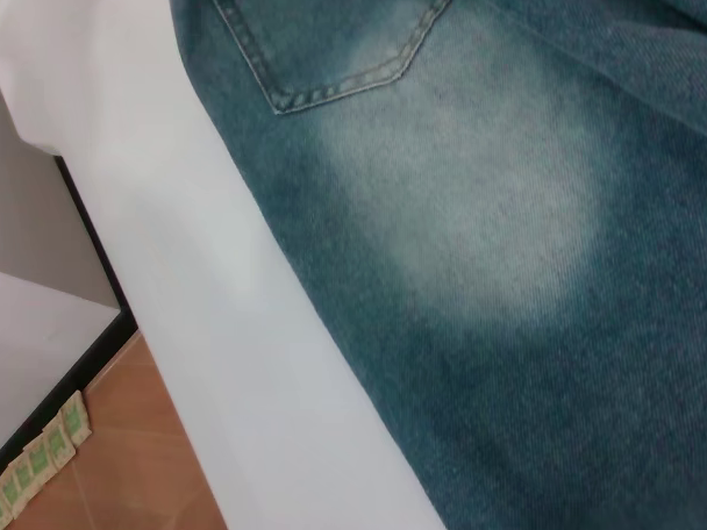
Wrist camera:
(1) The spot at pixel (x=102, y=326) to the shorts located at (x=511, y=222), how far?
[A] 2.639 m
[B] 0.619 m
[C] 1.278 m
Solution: C
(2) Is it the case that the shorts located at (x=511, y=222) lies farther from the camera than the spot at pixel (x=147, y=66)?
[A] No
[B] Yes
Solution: A
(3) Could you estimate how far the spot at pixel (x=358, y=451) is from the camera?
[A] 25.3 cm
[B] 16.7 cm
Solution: A
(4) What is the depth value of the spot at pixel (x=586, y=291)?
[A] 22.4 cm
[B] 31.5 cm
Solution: A
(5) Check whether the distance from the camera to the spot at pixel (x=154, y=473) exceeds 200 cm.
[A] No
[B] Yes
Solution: A
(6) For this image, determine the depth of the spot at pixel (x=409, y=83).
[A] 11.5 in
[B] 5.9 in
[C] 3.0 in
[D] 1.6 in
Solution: A
